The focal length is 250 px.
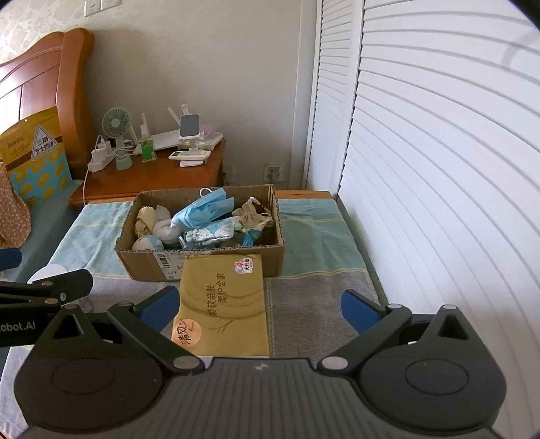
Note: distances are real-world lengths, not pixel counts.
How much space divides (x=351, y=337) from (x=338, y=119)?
54.6 centimetres

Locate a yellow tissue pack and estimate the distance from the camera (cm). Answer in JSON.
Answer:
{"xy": [223, 297], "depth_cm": 25.3}

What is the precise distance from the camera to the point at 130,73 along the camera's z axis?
0.74 meters

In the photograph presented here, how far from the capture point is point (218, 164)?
77.4 centimetres

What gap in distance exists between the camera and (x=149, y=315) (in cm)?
9.5

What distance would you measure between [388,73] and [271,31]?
65.5 cm

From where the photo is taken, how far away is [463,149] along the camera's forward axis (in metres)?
0.17

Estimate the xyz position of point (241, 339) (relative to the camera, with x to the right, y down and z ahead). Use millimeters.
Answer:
(-19, 100, 219)

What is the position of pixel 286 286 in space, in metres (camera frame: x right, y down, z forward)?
(0.032, 0.074, 0.335)

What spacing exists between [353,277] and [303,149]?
756mm

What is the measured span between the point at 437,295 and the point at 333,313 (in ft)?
0.43

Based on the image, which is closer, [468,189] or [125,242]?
[468,189]

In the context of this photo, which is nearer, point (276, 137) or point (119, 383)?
point (119, 383)

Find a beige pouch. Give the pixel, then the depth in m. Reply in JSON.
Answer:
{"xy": [253, 218], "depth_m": 0.383}

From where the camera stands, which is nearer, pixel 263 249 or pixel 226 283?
pixel 226 283

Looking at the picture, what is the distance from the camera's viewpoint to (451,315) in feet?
0.23

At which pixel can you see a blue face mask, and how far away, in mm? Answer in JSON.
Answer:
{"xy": [206, 209], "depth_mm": 345}

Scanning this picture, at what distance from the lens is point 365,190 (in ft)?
1.33

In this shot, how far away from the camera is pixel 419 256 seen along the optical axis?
25.6 centimetres

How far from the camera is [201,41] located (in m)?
0.70

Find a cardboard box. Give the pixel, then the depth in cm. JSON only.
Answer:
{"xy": [149, 260], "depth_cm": 30.4}

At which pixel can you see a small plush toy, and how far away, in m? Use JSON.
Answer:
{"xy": [147, 241], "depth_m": 0.324}
